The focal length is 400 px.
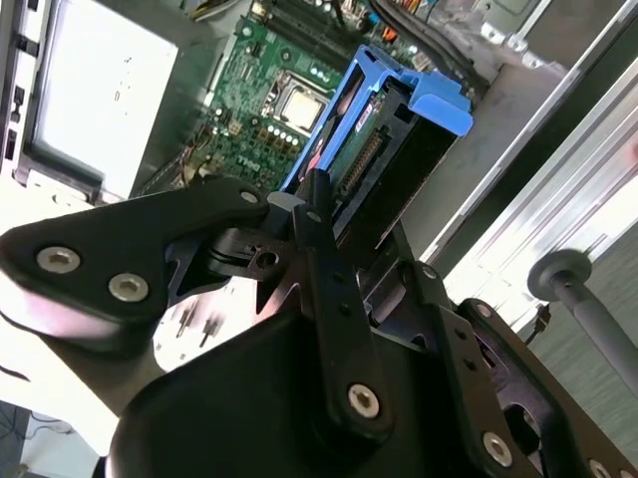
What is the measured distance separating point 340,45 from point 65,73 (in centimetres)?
23.6

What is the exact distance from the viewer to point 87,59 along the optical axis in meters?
0.265

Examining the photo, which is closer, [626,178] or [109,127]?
[109,127]

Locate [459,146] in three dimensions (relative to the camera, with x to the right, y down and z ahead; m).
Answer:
(0.146, -0.093, 0.407)

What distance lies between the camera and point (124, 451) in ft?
0.168

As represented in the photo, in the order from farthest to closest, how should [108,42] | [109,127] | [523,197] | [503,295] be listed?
[503,295], [523,197], [109,127], [108,42]

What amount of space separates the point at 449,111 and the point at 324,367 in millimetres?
85

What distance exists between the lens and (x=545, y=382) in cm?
9.8

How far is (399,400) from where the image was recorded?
77 millimetres

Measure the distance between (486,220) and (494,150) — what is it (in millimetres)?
71

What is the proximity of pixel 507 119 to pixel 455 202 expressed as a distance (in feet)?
0.281

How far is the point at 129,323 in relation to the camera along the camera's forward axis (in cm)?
6.4

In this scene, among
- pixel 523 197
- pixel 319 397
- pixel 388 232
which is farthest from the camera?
pixel 523 197

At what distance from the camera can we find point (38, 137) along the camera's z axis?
293 mm

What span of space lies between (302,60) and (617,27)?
0.836 ft

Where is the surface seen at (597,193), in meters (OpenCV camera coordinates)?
(0.336, -0.052, 0.470)

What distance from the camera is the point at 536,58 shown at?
0.257 m

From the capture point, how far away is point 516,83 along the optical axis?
0.353 meters

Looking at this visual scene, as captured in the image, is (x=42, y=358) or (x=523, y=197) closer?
(x=42, y=358)

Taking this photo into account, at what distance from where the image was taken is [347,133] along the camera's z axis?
0.511ft

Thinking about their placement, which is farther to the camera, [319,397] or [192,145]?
[192,145]

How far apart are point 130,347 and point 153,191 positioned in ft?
1.120

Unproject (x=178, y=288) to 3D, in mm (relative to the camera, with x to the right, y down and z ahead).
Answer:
(-35, 13, 99)
